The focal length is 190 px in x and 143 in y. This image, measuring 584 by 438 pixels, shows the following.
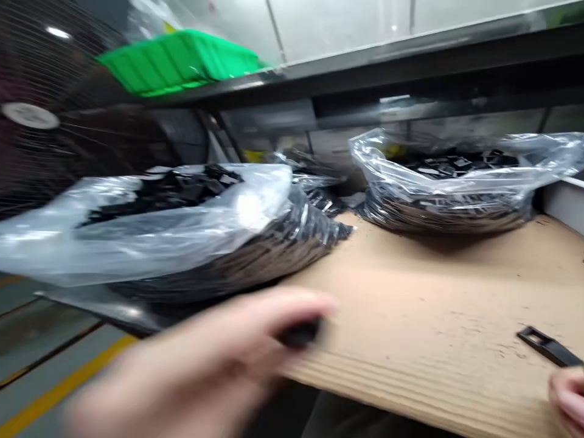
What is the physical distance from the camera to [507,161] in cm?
24.5

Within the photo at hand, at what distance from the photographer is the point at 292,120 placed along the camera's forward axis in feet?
1.951

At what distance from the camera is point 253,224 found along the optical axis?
0.196 metres

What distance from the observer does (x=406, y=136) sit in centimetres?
40.5

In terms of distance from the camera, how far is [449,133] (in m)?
0.355

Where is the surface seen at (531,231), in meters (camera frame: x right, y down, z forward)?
(0.444, 0.031, 0.255)

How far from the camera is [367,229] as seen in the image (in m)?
0.400

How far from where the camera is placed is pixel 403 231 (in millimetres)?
360

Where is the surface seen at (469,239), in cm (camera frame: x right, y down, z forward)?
(32.5, 5.1, 28.6)

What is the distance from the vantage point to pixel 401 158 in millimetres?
436

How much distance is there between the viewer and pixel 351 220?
0.463 m

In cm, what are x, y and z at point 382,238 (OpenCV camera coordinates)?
(17.9, 5.3, 35.8)
